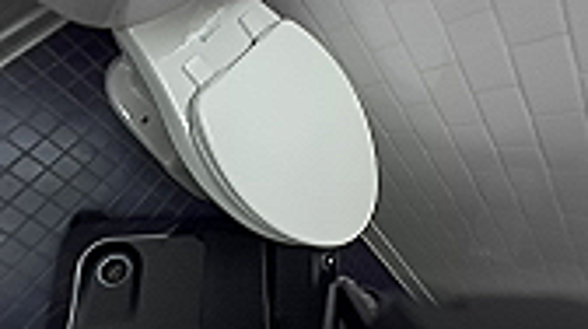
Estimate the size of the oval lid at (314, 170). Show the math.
Actual size ≈ 42.8 cm
Endpoints: (238, 63), (358, 231)
Size in the image = sqrt((358 - 238)^2 + (231 - 63)^2) = 206 px
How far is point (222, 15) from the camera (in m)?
0.53
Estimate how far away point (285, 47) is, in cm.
59.7
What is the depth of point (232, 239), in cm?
76.3
